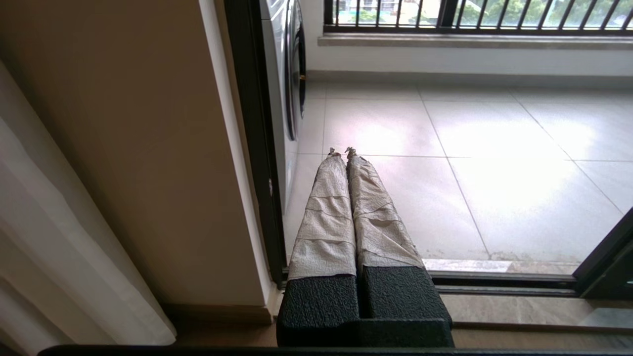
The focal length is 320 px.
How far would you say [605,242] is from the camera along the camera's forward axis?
0.88 meters

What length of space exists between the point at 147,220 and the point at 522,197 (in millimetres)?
1403

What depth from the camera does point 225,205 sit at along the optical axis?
60.1cm

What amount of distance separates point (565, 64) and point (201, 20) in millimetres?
2461

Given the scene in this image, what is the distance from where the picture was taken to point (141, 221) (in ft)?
2.03

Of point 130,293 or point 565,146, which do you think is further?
point 565,146

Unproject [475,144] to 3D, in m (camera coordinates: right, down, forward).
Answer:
(0.806, -0.202, 1.614)

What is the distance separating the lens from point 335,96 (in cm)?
199.0

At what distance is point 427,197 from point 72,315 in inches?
47.76

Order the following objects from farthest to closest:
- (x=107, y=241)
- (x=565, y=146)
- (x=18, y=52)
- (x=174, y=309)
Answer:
(x=565, y=146), (x=174, y=309), (x=107, y=241), (x=18, y=52)

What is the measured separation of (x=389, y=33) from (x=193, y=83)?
77.95 inches

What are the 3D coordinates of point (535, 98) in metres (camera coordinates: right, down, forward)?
(1.320, -0.523, 1.912)

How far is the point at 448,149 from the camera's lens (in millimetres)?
1588

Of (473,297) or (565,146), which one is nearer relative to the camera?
(473,297)

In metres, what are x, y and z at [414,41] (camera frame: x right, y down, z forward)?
(0.607, -0.892, 1.985)

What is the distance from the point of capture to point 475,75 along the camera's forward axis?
213.7cm

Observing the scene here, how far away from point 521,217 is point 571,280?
1.103 feet

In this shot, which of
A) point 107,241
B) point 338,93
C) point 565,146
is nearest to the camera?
point 107,241

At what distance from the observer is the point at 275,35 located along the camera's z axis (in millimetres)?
764

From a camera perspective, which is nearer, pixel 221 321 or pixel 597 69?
pixel 221 321

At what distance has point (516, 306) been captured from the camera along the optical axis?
0.94 meters

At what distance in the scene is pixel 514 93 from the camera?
195.7cm

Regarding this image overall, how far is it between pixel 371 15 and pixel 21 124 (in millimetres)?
2132
